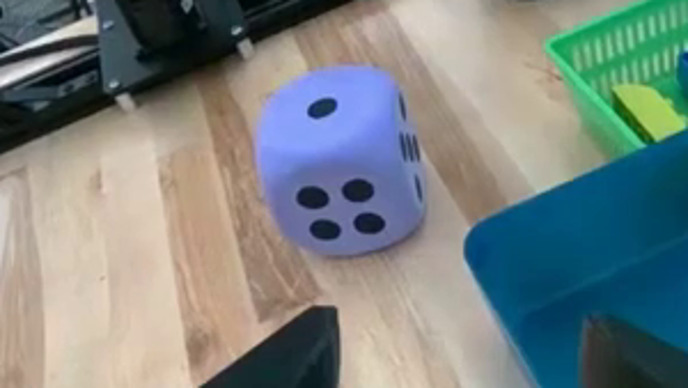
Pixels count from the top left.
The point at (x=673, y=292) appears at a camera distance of 14 inches.
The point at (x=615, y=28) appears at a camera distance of 17 inches.
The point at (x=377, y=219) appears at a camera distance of 16 inches.
